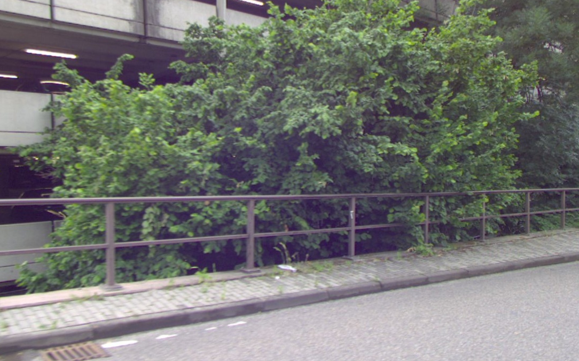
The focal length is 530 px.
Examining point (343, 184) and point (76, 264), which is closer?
point (76, 264)

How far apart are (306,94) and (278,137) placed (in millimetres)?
886

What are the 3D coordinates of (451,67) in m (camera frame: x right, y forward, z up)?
(3.35, 11.44, 2.26)

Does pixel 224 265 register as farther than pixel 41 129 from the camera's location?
No

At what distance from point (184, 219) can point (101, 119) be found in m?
1.98

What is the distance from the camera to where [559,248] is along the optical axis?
10807 millimetres

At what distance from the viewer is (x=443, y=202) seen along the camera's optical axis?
10.1m

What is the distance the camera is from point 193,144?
802 centimetres

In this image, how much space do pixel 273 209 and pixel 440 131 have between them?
3949 millimetres

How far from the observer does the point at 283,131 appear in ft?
29.1

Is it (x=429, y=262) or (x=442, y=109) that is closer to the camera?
(x=429, y=262)

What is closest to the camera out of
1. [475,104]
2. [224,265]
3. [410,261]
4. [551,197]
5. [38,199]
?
[38,199]

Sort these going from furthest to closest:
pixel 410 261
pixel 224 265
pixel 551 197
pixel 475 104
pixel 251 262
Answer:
1. pixel 551 197
2. pixel 475 104
3. pixel 224 265
4. pixel 410 261
5. pixel 251 262

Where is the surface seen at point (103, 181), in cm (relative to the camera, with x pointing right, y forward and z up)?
(-257, 711, -1)

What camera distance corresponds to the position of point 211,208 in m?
7.38

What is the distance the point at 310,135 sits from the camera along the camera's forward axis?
352 inches

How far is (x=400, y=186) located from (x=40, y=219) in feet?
26.6

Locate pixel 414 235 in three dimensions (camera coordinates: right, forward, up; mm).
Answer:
(2226, 9783, -957)

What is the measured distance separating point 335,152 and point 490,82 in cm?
465

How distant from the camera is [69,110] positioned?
26.5 feet

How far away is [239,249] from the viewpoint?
24.8ft

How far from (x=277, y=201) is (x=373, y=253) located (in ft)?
6.24

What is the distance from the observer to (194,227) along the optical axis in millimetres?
7544
